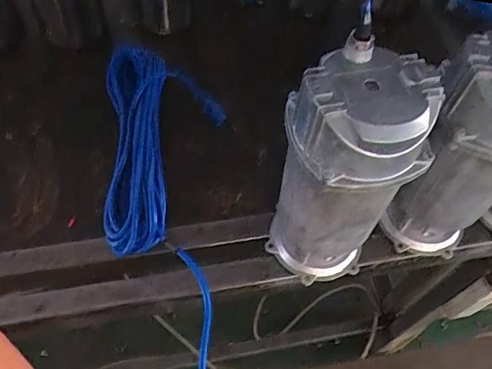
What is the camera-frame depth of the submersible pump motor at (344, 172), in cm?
51.6
